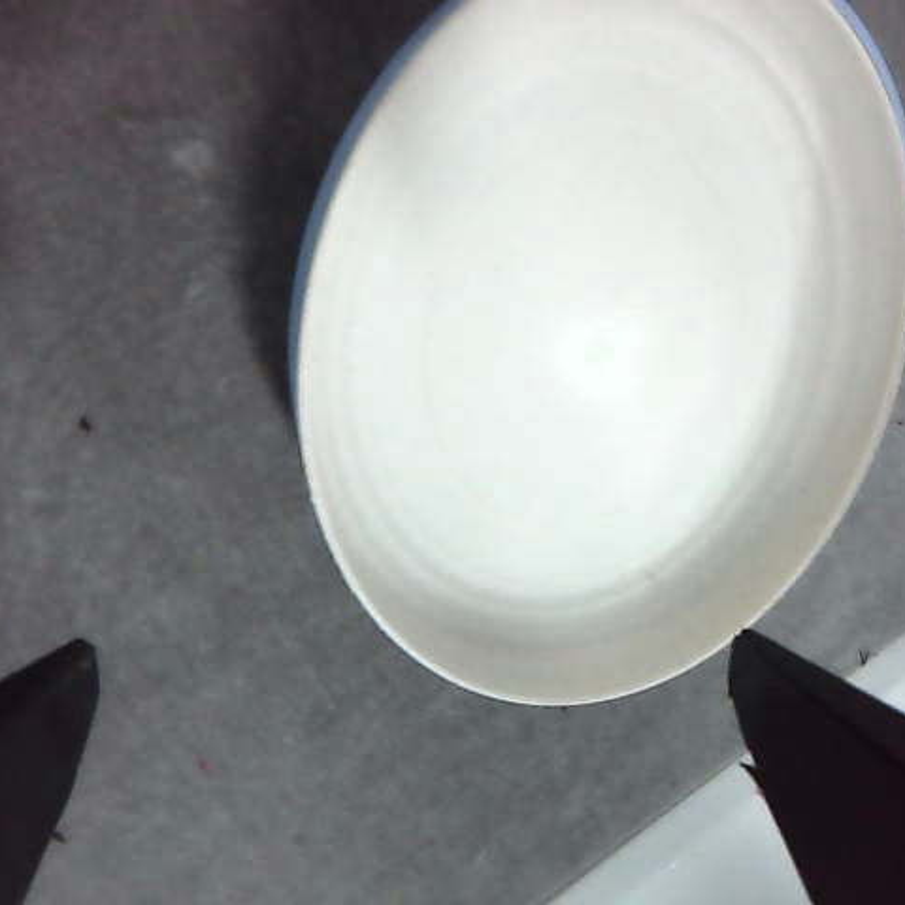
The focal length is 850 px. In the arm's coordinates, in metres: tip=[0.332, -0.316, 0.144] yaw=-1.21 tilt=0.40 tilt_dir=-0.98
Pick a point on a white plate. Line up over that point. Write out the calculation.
White plate: at (606, 272)
Going straight down, the gripper lands at: (251, 454)
Gap right in the image ~ 0.103 m
Gap up in the image ~ 0.046 m
Image right, in the arm's axes = (cos(yaw), sin(yaw)) = (cos(-1.21), sin(-1.21)) = (0.353, -0.936)
Image up, in the arm's axes = (-sin(yaw), cos(yaw)) = (0.936, 0.353)
Move = gap right * image right + gap up * image up = 0.103 * (0.353, -0.936) + 0.046 * (0.936, 0.353) = (0.079, -0.080) m
Goal = tip + move = (0.332, -0.316) + (0.079, -0.080) = (0.411, -0.396) m
Distance to move = sqrt(0.079**2 + (-0.080)**2) = 0.112 m
Lined up already (within 0.02 m)? 0.112 >= 0.02, so no
